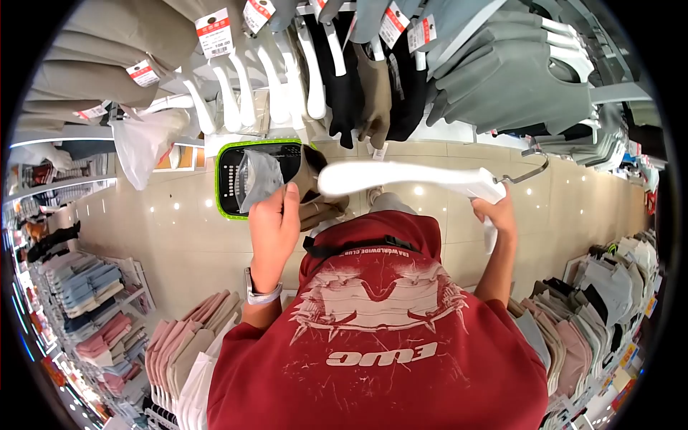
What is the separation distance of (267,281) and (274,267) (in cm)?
2.9

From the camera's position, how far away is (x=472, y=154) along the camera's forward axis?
137.9 centimetres

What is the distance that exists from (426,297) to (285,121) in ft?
1.817

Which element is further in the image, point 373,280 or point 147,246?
point 147,246

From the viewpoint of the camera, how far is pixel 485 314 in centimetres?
22.3

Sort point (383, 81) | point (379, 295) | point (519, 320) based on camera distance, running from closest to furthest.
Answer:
point (379, 295)
point (383, 81)
point (519, 320)

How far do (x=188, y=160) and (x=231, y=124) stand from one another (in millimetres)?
1022

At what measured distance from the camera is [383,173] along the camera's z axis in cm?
29.9

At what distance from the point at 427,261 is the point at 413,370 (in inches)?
7.50

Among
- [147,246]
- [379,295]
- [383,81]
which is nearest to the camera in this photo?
[379,295]

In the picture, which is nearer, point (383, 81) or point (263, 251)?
point (263, 251)

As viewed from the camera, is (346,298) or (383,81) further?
(383,81)

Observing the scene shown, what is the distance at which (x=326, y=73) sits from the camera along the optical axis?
0.540m

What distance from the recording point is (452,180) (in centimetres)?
27.4

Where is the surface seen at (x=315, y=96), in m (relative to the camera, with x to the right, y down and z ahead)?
(-0.069, -0.326, 0.516)

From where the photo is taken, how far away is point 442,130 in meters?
1.175

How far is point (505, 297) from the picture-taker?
1.064 ft

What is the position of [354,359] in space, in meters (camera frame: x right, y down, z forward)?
(0.014, 0.147, 0.196)

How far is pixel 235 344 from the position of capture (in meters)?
0.288

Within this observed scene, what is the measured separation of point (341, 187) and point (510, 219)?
0.296 meters

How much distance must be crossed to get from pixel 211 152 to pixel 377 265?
4.914ft

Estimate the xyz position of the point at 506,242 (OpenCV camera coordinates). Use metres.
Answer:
(0.299, 0.042, 0.312)

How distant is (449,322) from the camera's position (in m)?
0.204
